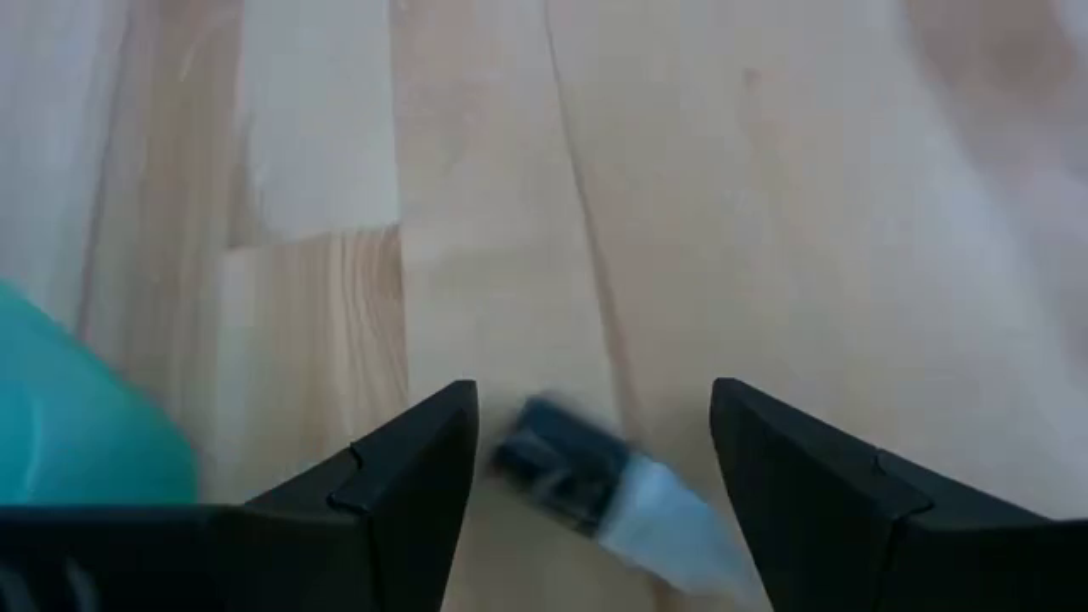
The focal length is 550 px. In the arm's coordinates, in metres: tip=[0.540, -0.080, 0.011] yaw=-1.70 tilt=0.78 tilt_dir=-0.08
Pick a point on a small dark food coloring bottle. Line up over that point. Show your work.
Small dark food coloring bottle: pixel (578, 480)
Spot straight below the gripper: (597, 417)
Offset right in the picture ≈ -0.005 m
Offset up in the picture ≈ -0.015 m
Picture right, in the arm's axes = (cos(yaw), sin(yaw)) = (cos(-1.70), sin(-1.70)) = (-0.129, -0.992)
Picture up, in the arm's axes = (-sin(yaw), cos(yaw)) = (0.992, -0.129)
Move = offset right · picture right + offset up · picture up = -0.005 · (-0.129, -0.992) + (-0.015) · (0.992, -0.129) = (-0.014, 0.007) m
Target = tip + move = (0.540, -0.080) + (-0.014, 0.007) = (0.526, -0.073) m
Length of the move = √((-0.014)² + 0.007²) = 0.016 m
Lined up before moving (within 0.02 m)? 0.016 < 0.02, so yes
